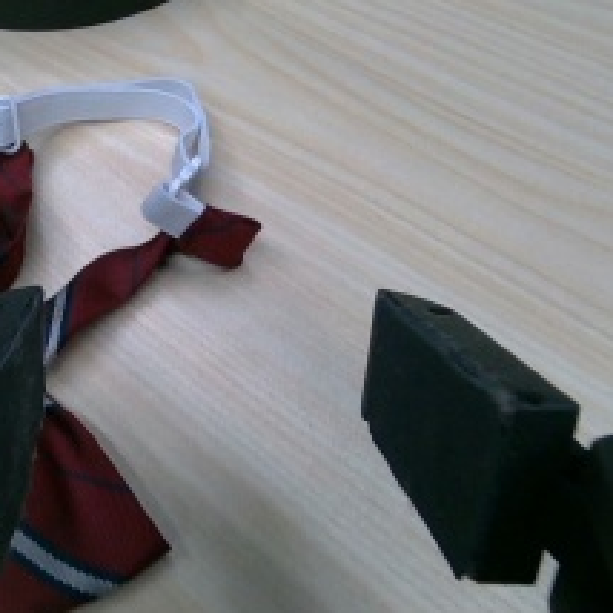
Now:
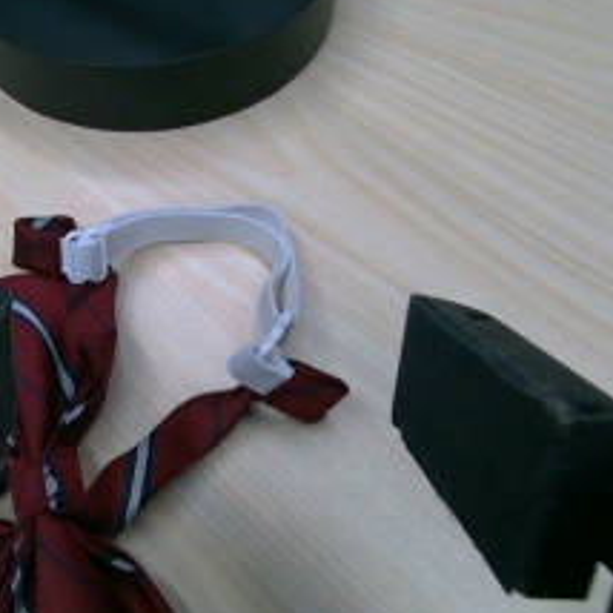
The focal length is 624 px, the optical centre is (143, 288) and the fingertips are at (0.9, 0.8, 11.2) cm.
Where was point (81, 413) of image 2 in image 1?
out of view
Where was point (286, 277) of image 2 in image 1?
[197, 135]
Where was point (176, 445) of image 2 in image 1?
[92, 293]
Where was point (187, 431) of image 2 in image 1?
[104, 280]
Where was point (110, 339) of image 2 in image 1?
[24, 200]
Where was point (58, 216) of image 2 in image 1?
out of view
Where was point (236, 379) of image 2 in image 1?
[150, 225]
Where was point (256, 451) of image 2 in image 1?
[174, 297]
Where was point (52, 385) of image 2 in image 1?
out of view
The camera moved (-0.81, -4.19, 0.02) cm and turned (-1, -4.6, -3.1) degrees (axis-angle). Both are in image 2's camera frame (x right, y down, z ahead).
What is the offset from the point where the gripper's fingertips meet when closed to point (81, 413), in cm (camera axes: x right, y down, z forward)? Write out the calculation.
Same point in image 1: out of view, so can't triangulate
Estimated depth ≈ 16.0 cm
Right of the camera = (x − centre x) × depth ÷ focal length = (81 − 143) × 16.0 ÷ 624 = -1.6 cm
Down from the camera = (y − centre y) × depth ÷ focal length = (413 − 288) × 16.0 ÷ 624 = 3.2 cm
From the fingertips = (right, down, depth) − fingertips = (-1.6, 3.2, 16.0) − (0.9, 0.8, 11.2) = (-2.5, 2.4, 4.8) cm
Between the fingers? no
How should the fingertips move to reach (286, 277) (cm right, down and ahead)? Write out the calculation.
Same point in image 1: (197, 135)
Lens distortion: small
Without the rotation = (197, 135) rotated by (1, 4.6, 3.1) degrees = (257, 126)
Disparity in y = 126 − 277 = -151 px
Pixels from centre = 126 − 288 = -162 px
Depth = (focal length × move down − pixels from centre × move ahead) ÷ disparity = (624 × (-4.19) − (-162) × 0.02) ÷ (-151) = (-2614.56 − (-3.24)) ÷ (-151) = -2611.32 ÷ (-151) = 17.3 cm
Right of the camera = (x − centre x) × depth ÷ focal length = (286 − 143) × 17.3 ÷ 624 = 4.0 cm
Down from the camera = (y − centre y) × depth ÷ focal length = (277 − 288) × 17.3 ÷ 624 = -0.3 cm
From the fingertips = (right, down, depth) − fingertips = (4.0, -0.3, 17.3) − (0.9, 0.8, 11.2) = (3.1, -1.1, 6.1) cm
Between the fingers? no
